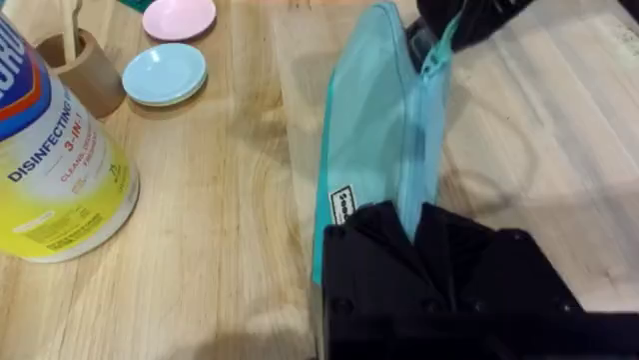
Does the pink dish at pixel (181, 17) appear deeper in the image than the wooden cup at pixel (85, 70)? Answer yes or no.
yes
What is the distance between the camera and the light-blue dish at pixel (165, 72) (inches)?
Around 13.9 in.
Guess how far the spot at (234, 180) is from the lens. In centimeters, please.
Estimated at 30.4 cm.
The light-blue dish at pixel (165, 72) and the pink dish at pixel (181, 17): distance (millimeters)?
~89 mm
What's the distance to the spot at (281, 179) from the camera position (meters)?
That's 0.303 m.
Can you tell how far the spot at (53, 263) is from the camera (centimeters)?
That's 27.4 cm.
